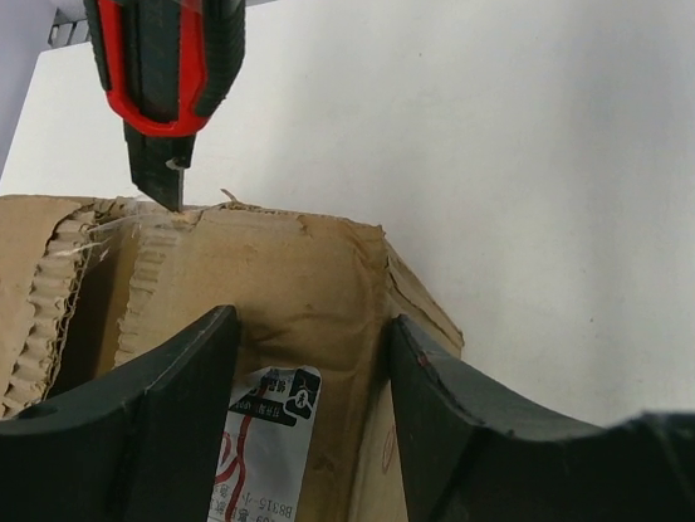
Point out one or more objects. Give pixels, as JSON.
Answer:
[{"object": "knife", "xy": [160, 45]}]

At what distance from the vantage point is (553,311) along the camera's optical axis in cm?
29.4

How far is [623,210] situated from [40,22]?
24.47 inches

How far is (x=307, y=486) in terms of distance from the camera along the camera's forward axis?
0.401 ft

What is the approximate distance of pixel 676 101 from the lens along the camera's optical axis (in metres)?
0.31

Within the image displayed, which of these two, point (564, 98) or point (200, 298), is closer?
point (200, 298)

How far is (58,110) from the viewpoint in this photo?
0.49 metres

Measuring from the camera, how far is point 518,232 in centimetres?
31.4

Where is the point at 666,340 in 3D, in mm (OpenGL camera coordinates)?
(174, -43, -273)

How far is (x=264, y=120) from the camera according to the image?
1.316ft

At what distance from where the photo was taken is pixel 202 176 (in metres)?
0.41

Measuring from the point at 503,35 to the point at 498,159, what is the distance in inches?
3.81

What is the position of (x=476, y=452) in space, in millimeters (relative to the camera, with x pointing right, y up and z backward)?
(14, -20, -53)

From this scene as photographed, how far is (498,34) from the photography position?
358mm

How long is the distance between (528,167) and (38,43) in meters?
0.55

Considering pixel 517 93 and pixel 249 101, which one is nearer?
pixel 517 93

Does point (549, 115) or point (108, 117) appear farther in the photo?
point (108, 117)

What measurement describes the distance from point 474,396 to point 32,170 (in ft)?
1.75
